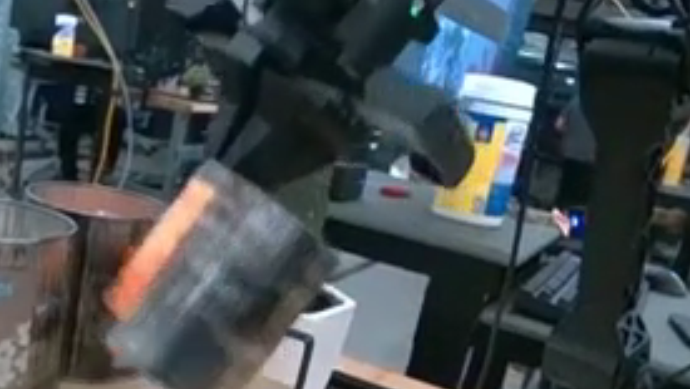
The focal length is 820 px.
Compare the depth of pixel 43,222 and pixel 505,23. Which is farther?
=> pixel 505,23
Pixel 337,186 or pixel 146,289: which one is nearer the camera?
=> pixel 146,289
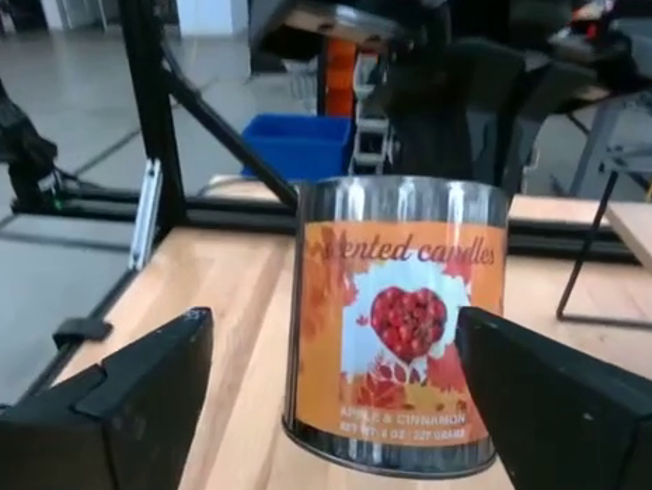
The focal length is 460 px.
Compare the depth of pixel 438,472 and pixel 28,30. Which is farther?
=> pixel 28,30
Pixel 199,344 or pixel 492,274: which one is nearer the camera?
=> pixel 199,344
